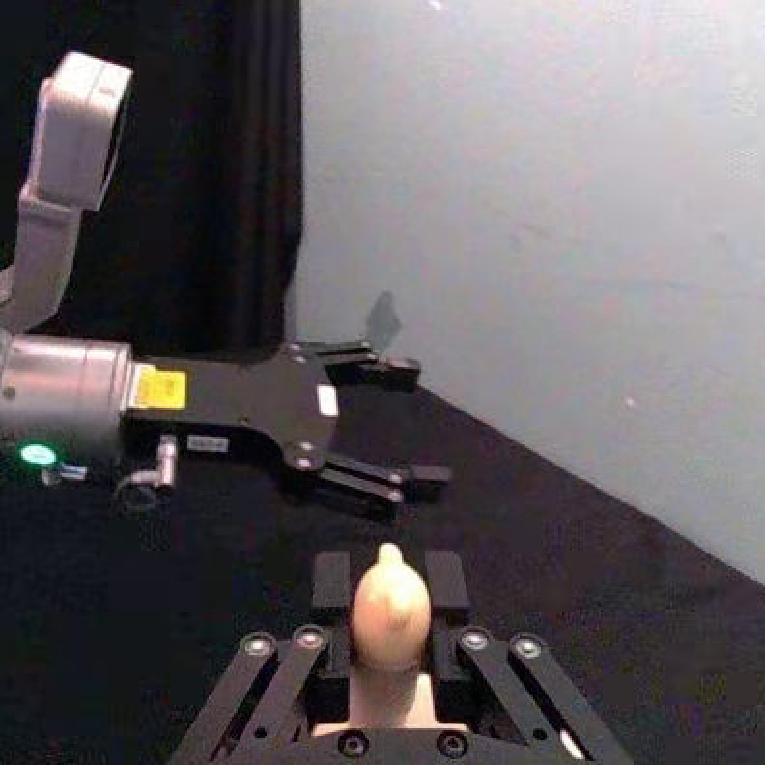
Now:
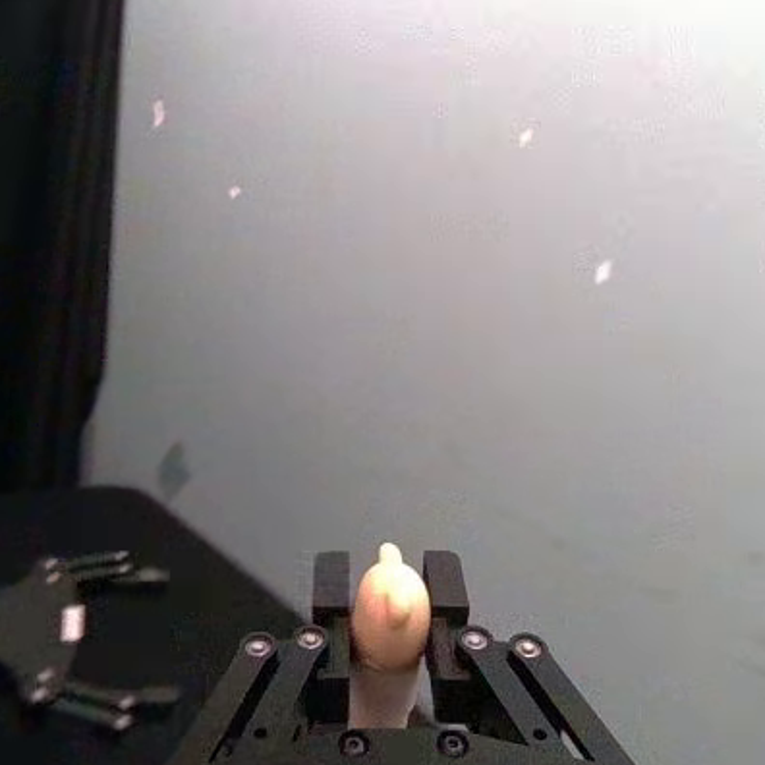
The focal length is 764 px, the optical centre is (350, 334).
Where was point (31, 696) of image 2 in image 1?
[297, 463]
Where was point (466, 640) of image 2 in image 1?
on the gripper
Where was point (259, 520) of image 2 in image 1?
[482, 357]
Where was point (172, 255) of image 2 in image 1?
[369, 92]
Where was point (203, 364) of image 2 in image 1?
[410, 201]
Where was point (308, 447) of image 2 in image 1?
[537, 269]
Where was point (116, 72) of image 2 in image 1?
out of view
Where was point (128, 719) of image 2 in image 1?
[400, 494]
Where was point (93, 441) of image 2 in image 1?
[295, 304]
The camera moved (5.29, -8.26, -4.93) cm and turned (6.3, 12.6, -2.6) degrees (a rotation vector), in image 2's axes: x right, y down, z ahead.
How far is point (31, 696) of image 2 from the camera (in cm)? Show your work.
Same point in image 1: (297, 463)
Lens distortion: small
Corrected for the turn = (297, 463) rotated by (-6.3, -12.6, 2.6) degrees = (111, 552)
Parallax in y = 552 − 696 = -144 px
Pixels from centre = 552 − 334 = 218 px
Depth = (focal length × move down − pixels from centre × move ahead) / parallax = (764 × (-8.26) − 218 × (-4.93)) / (-144) = (-6310.64 − (-1074.74)) / (-144) = -5235.9 / (-144) = 36.4 cm
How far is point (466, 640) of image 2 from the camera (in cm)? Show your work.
Same point in image 1: it moves with the camera, so can't triangulate
Depth by eye ≈ 13.6 cm
